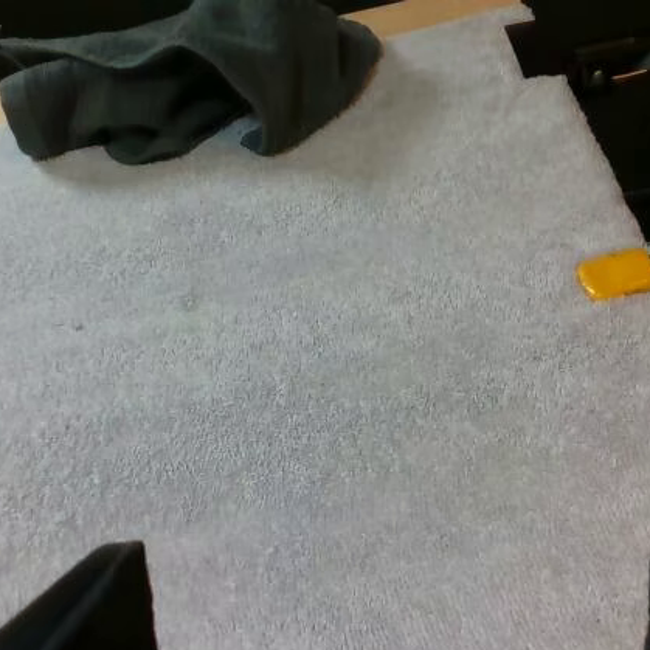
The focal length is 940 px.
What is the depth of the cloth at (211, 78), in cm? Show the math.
Actual span ≈ 23.7 cm
Endpoints: (1, 93), (372, 68)
Span in pixels = √((372 - 1)² + (93 - 68)²) = 372 px
Distance = focal length · actual span / span in pixels = 940 · 23.7 / 372 = 59.9 cm
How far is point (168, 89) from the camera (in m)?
0.577
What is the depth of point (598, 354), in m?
0.440
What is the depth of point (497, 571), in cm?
37.1
